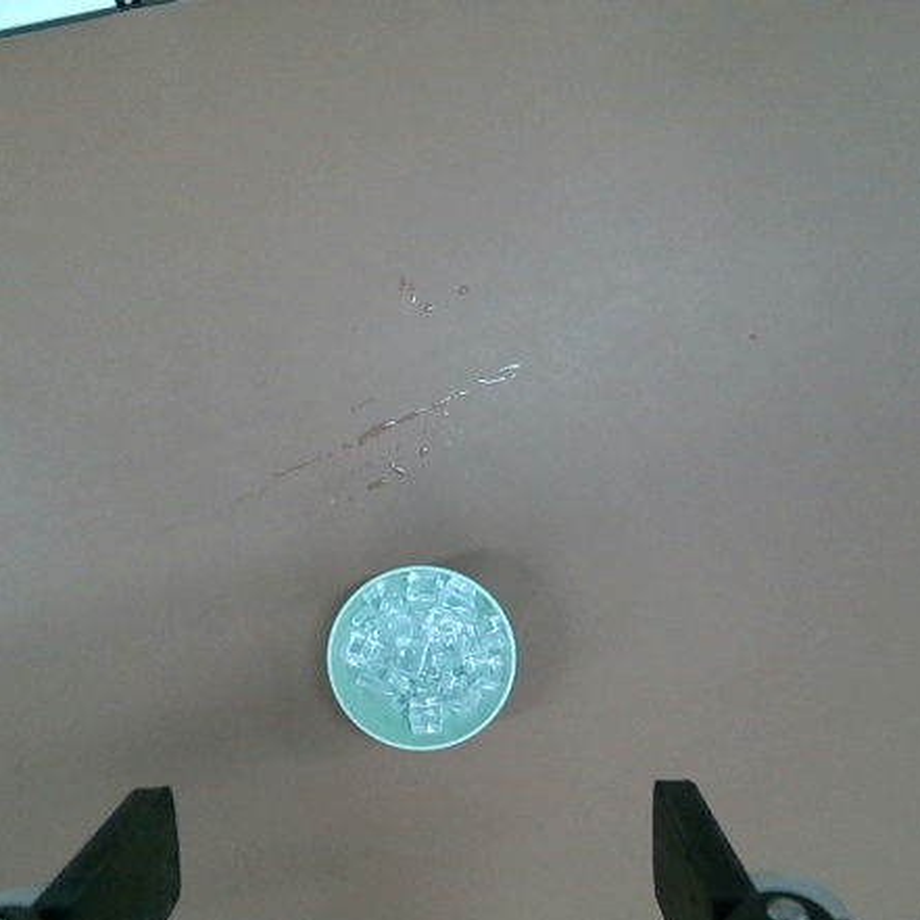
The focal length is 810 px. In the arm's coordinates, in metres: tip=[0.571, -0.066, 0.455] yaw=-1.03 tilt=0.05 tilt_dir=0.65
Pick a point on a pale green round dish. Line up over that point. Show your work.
Pale green round dish: at (370, 714)
Going straight down, the gripper lands at: (453, 539)
Error right in the image: about -0.061 m
Error up in the image: about -0.122 m
Image right, in the arm's axes = (cos(yaw), sin(yaw)) = (cos(-1.03), sin(-1.03)) = (0.515, -0.857)
Image up, in the arm's axes = (-sin(yaw), cos(yaw)) = (0.857, 0.515)
Move = error right * image right + error up * image up = -0.061 * (0.515, -0.857) + (-0.122) * (0.857, 0.515) = (-0.136, -0.011) m
Goal = tip + move = (0.571, -0.066) + (-0.136, -0.011) = (0.435, -0.077) m
Length of the move = sqrt((-0.136)^2 + (-0.011)^2) = 0.136 m
Lined up before the move (within 0.02 m)? 0.136 >= 0.02, so no
